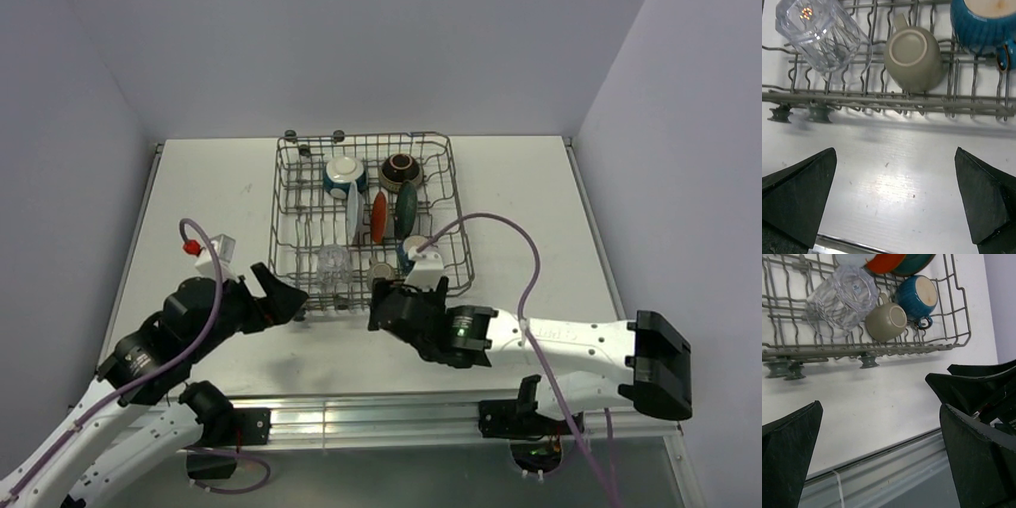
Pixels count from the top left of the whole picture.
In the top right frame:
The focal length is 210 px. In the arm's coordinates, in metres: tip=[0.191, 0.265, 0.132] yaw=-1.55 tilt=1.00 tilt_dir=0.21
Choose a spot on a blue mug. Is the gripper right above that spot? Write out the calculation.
Blue mug: at (992, 19)
Where the gripper would land: (926, 152)
Offset right in the image ≈ 0.075 m
Offset up in the image ≈ 0.120 m
Image right, in the arm's axes = (cos(yaw), sin(yaw)) = (cos(-1.55), sin(-1.55)) = (0.021, -1.000)
Image up, in the arm's axes = (-sin(yaw), cos(yaw)) = (1.000, 0.021)
Move = offset right · image right + offset up · image up = 0.075 · (0.021, -1.000) + 0.120 · (1.000, 0.021) = (0.122, -0.072) m
New position = tip + move = (0.191, 0.265) + (0.122, -0.072) = (0.313, 0.193) m
Distance to move = √(0.122² + (-0.072)²) = 0.142 m
Lined up (within 0.02 m)? 0.142 ≥ 0.02, so no
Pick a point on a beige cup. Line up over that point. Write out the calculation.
Beige cup: at (913, 56)
Where the gripper would land: (926, 152)
Offset right in the image ≈ 0.000 m
Offset up in the image ≈ 0.097 m
Image right, in the arm's axes = (cos(yaw), sin(yaw)) = (cos(-1.55), sin(-1.55)) = (0.021, -1.000)
Image up, in the arm's axes = (-sin(yaw), cos(yaw)) = (1.000, 0.021)
Move = offset right · image right + offset up · image up = 0.000 · (0.021, -1.000) + 0.097 · (1.000, 0.021) = (0.097, 0.002) m
New position = tip + move = (0.191, 0.265) + (0.097, 0.002) = (0.288, 0.267) m
Distance to move = √(0.097² + 0.002²) = 0.097 m
Lined up already (within 0.02 m)? 0.097 ≥ 0.02, so no
